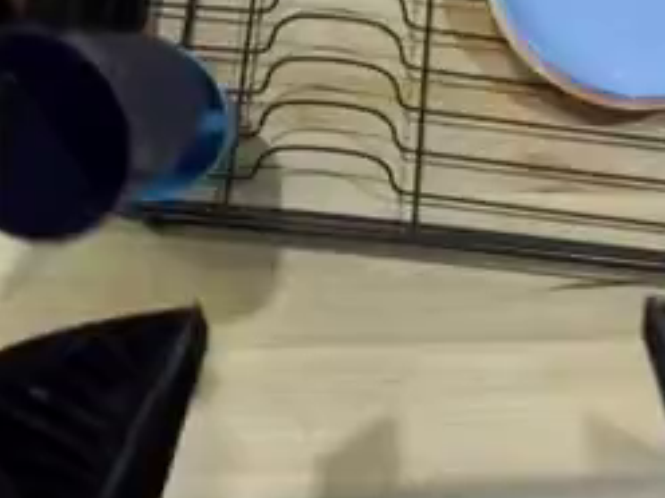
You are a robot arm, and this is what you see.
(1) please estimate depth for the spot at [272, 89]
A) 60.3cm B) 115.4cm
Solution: A
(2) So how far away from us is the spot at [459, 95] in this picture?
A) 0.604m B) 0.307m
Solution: A
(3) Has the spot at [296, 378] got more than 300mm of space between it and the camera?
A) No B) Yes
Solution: B
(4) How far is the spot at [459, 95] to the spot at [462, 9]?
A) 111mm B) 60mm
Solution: B
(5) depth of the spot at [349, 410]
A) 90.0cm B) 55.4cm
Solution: B
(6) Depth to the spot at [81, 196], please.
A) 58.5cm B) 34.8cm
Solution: B
